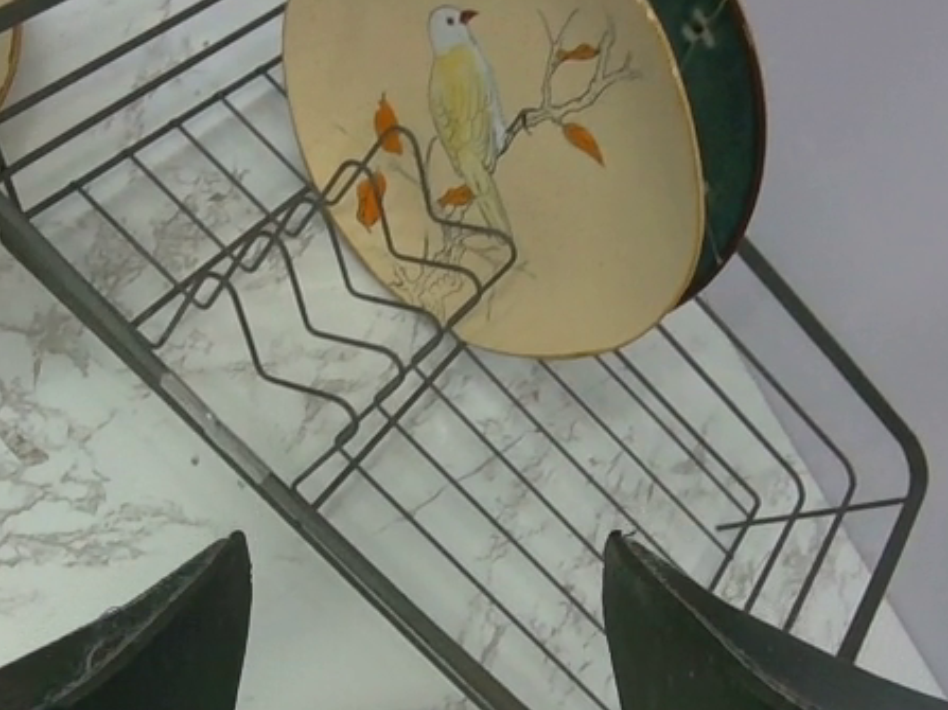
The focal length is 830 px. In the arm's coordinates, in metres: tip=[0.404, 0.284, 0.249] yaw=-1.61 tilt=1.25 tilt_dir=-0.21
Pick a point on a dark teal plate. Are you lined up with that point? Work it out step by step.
Dark teal plate: at (728, 83)
Where the gripper would land if lowered straight down: (178, 662)
Offset right in the image ≈ 0.130 m
Offset up in the image ≈ 0.183 m
Image right, in the arm's axes = (cos(yaw), sin(yaw)) = (cos(-1.61), sin(-1.61)) = (-0.039, -0.999)
Image up, in the arm's axes = (-sin(yaw), cos(yaw)) = (0.999, -0.039)
Move = offset right × image right + offset up × image up = 0.130 × (-0.039, -0.999) + 0.183 × (0.999, -0.039) = (0.178, -0.137) m
Target = tip + move = (0.404, 0.284) + (0.178, -0.137) = (0.582, 0.147) m
Length of the move = √(0.178² + (-0.137)²) = 0.225 m
Lined up (within 0.02 m)? 0.225 ≥ 0.02, so no
